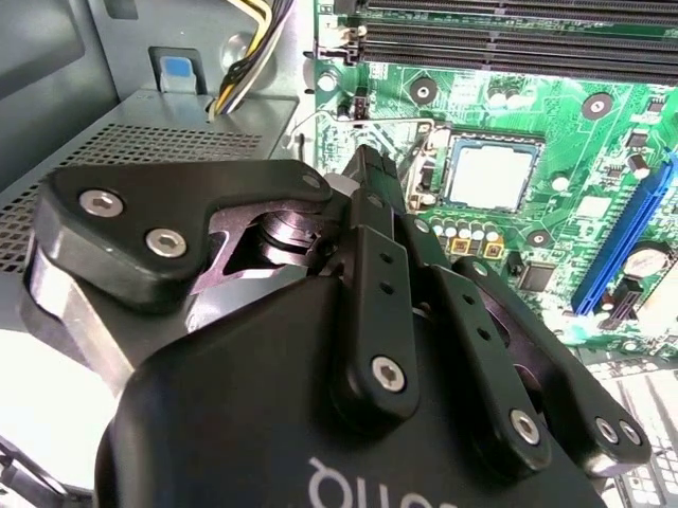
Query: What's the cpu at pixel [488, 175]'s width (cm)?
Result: approximately 4.0 centimeters
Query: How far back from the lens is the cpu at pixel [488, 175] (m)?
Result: approximately 0.204 meters
